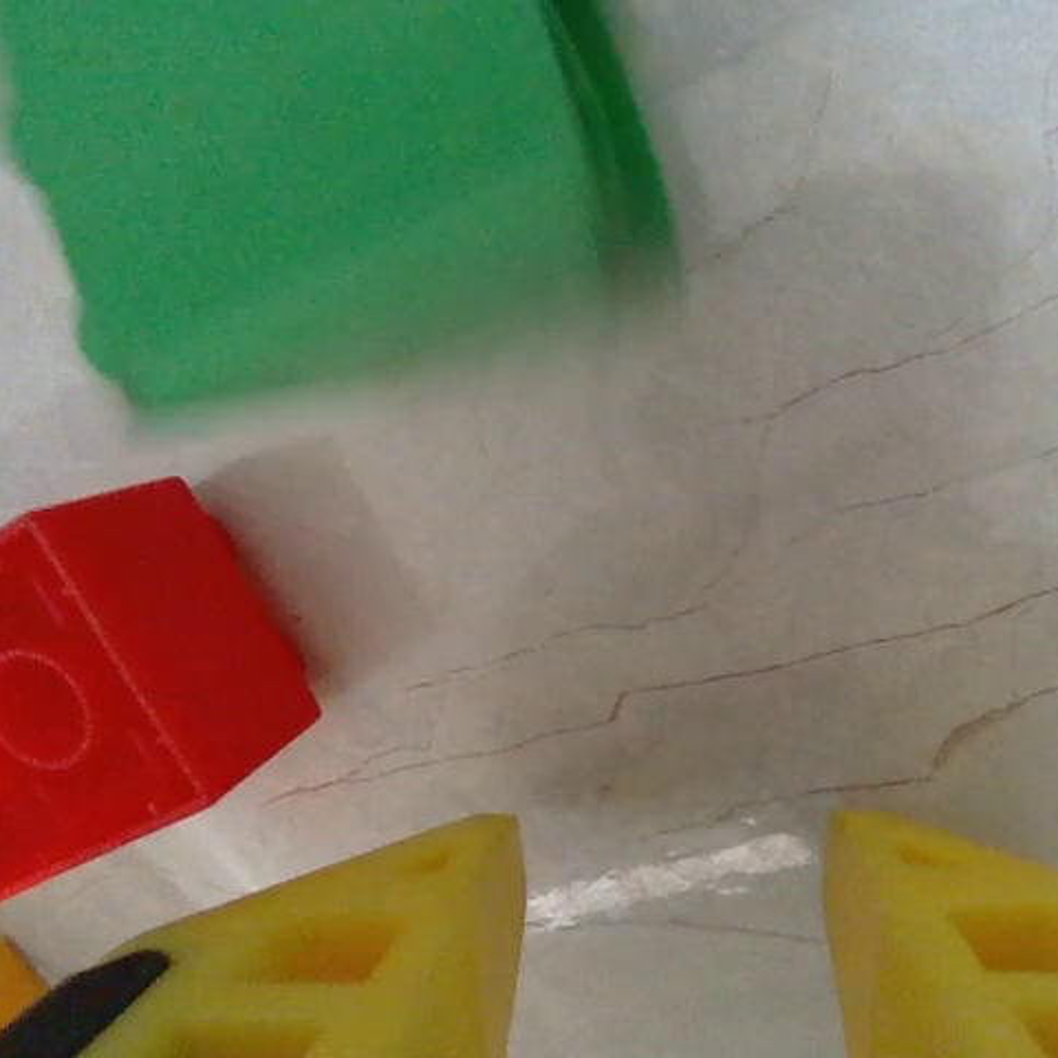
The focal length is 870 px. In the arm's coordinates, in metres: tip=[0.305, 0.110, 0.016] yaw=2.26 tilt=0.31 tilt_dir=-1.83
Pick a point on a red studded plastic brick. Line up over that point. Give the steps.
Red studded plastic brick: pixel (95, 664)
Where the gripper would land: (681, 825)
Gap right in the image ≈ -0.052 m
Gap up in the image ≈ 0.026 m
Image right, in the arm's axes = (cos(yaw), sin(yaw)) = (cos(2.26), sin(2.26)) = (-0.636, 0.772)
Image up, in the arm's axes = (-sin(yaw), cos(yaw)) = (-0.772, -0.636)
Move = gap right × image right + gap up × image up = -0.052 × (-0.636, 0.772) + 0.026 × (-0.772, -0.636) = (0.013, -0.057) m
Target = tip + move = (0.305, 0.110) + (0.013, -0.057) = (0.318, 0.053) m
Length of the move = √(0.013² + (-0.057)²) = 0.058 m
Already lined up (within 0.02 m)? 0.058 ≥ 0.02, so no
